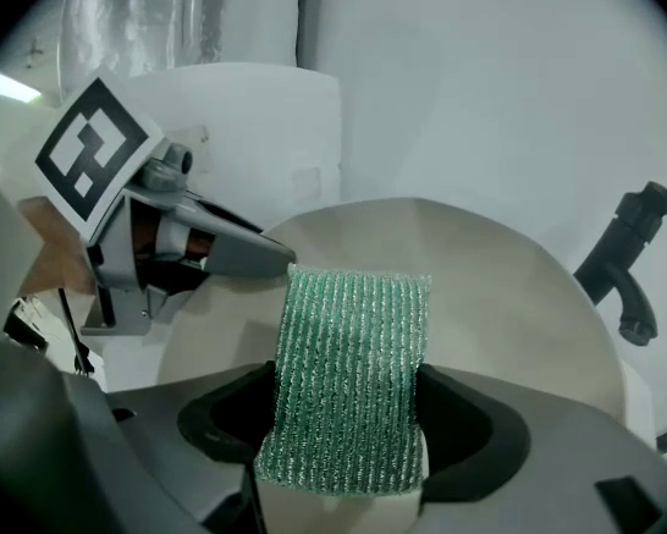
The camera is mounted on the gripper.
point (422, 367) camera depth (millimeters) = 71
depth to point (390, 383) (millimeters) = 70
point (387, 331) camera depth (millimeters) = 81
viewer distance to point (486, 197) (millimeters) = 191
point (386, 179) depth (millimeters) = 286
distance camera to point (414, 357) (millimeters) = 75
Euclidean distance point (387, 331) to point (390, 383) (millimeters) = 23
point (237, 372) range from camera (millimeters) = 66
